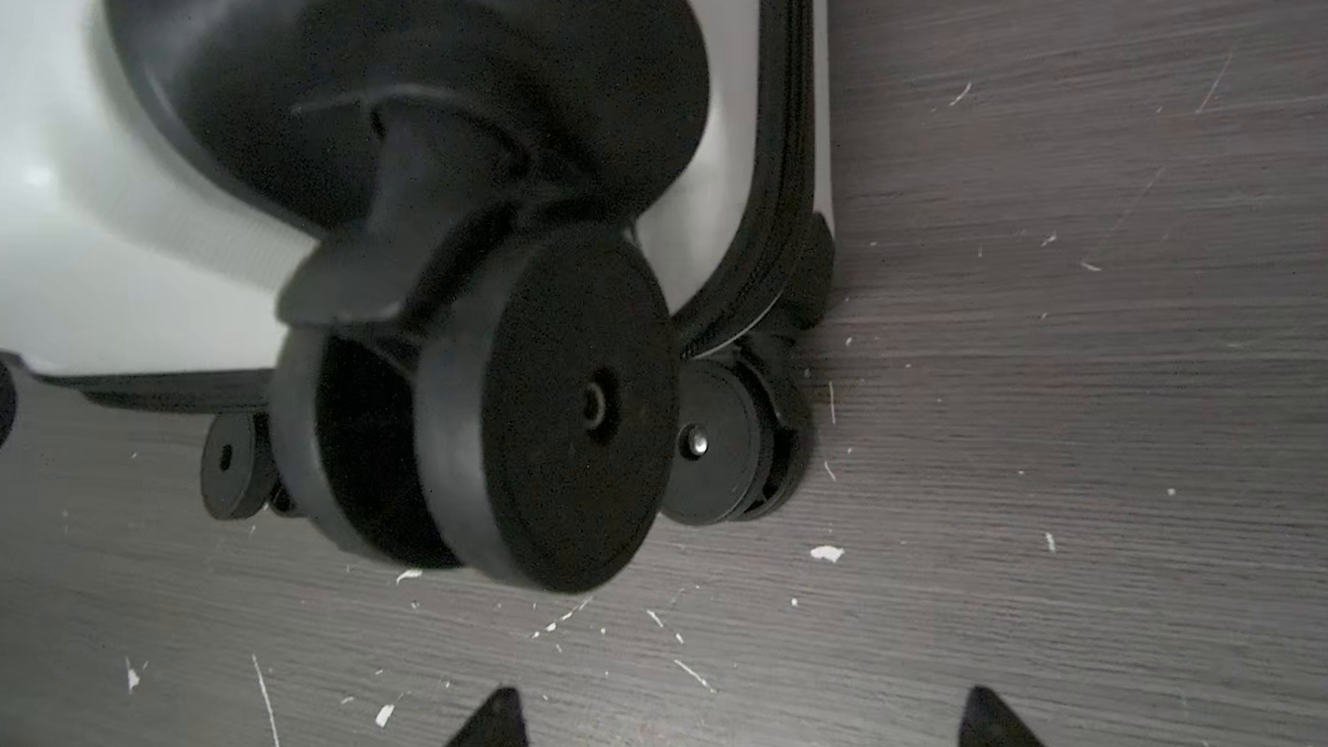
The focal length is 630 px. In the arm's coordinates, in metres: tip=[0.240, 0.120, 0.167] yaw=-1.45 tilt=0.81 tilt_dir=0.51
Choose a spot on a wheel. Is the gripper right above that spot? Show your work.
Wheel: pixel (547, 406)
Where the gripper would land: (896, 608)
Offset right in the image ≈ -0.020 m
Offset up in the image ≈ 0.041 m
Image right, in the arm's axes = (cos(yaw), sin(yaw)) = (cos(-1.45), sin(-1.45)) = (0.121, -0.993)
Image up, in the arm's axes = (-sin(yaw), cos(yaw)) = (0.993, 0.121)
Move = offset right × image right + offset up × image up = -0.020 × (0.121, -0.993) + 0.041 × (0.993, 0.121) = (0.038, 0.025) m
New position = tip + move = (0.240, 0.120) + (0.038, 0.025) = (0.278, 0.145) m
Distance to move = √(0.038² + 0.025²) = 0.045 m
Lined up (within 0.02 m)? 0.045 ≥ 0.02, so no
